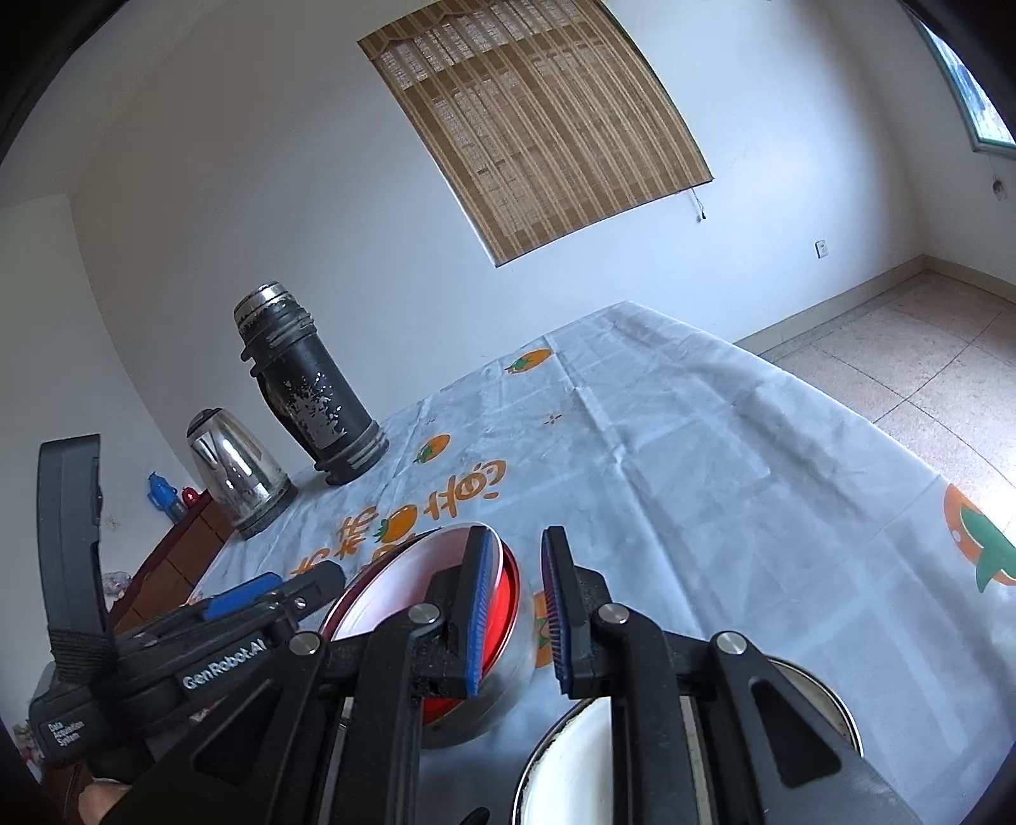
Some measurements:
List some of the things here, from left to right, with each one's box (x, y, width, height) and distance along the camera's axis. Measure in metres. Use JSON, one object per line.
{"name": "silver electric kettle", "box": [187, 408, 111, 131], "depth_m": 0.607}
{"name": "black thermos flask", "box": [234, 282, 155, 203], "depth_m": 0.506}
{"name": "metal bowl", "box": [422, 543, 116, 205], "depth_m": 0.133}

